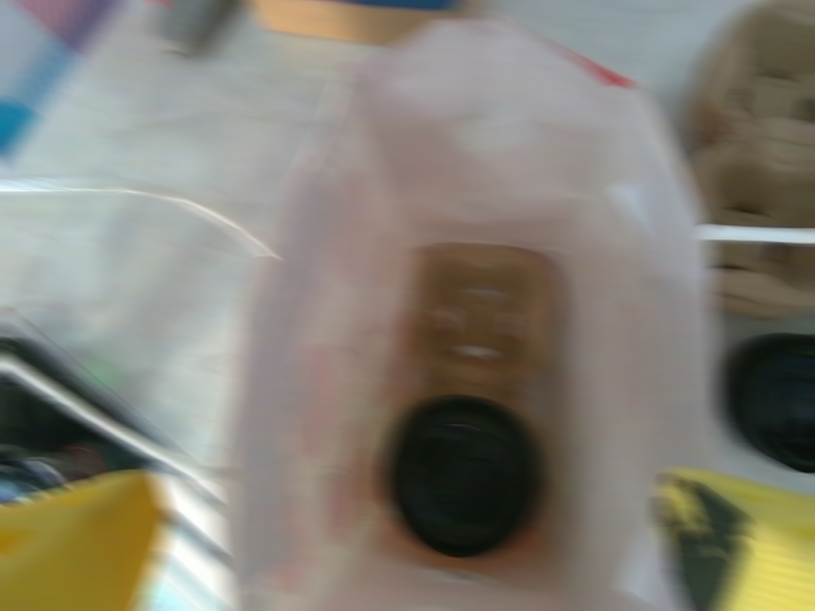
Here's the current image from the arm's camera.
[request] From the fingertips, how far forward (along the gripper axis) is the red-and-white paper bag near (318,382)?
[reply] 128 millimetres.
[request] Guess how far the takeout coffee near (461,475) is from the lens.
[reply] 275 millimetres.
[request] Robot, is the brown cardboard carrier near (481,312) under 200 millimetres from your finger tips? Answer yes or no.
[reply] No.
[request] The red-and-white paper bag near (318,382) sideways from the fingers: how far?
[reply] 41 millimetres left.
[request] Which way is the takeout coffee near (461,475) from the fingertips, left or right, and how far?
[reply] 31 millimetres right.
